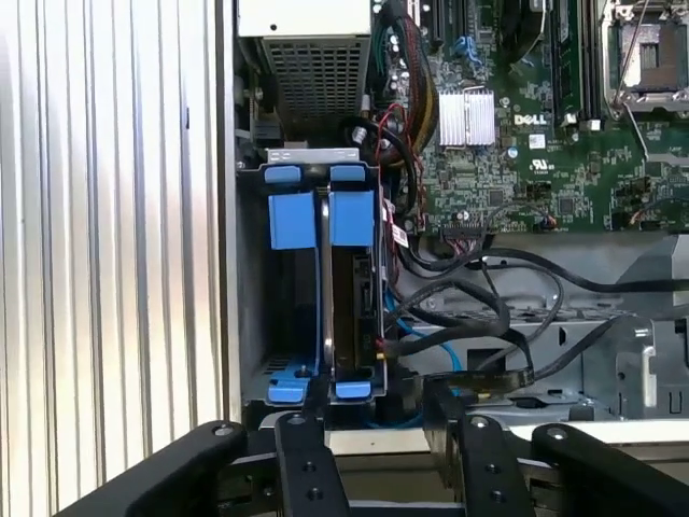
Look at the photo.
camera range to point (123, 313) = 0.354 m
point (649, 194) observed depth = 0.349 m
closer: the disk @ (353, 285) or point (142, 181) = the disk @ (353, 285)
viewer distance to point (531, 229) = 0.349 m
estimated 3D distance, the disk @ (353, 285) to point (505, 213) = 0.194 m
lens-to-point (637, 292) distance = 0.290 m
point (505, 213) depth (from camera) = 0.348 m
